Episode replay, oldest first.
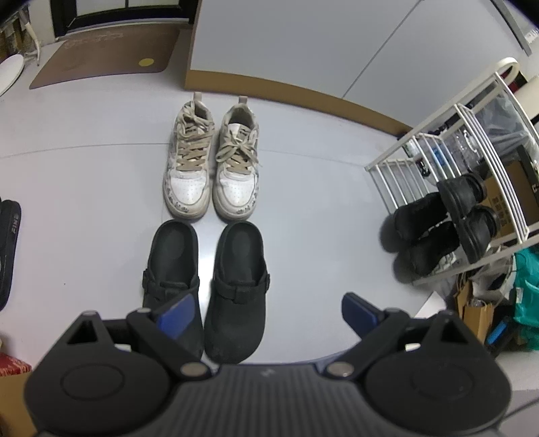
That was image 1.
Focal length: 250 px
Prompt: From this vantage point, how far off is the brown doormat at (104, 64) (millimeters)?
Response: about 585 millimetres

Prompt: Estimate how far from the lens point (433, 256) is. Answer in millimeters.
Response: about 607 millimetres

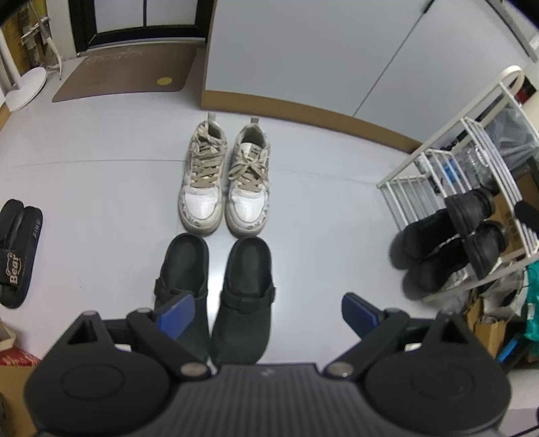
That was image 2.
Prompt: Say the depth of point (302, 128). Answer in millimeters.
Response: about 791 millimetres

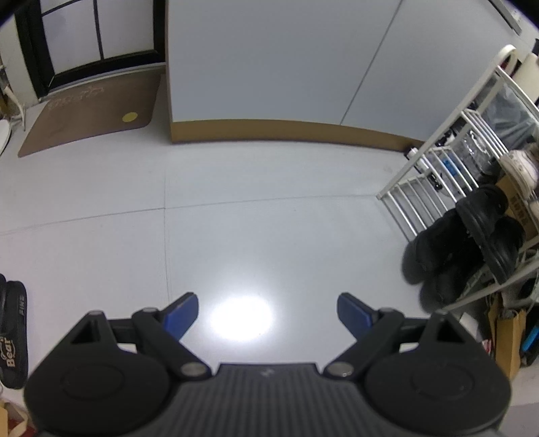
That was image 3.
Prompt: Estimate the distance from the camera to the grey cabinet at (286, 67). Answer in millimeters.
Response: about 489 millimetres

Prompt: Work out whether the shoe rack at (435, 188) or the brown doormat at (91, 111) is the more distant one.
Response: the shoe rack

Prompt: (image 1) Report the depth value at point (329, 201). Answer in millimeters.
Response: about 677 millimetres

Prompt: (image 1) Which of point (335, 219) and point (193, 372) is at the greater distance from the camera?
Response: point (335, 219)

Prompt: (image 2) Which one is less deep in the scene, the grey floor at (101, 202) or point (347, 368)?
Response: point (347, 368)

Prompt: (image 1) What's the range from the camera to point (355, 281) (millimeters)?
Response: about 627 millimetres

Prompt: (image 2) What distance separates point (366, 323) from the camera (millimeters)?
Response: about 106 millimetres

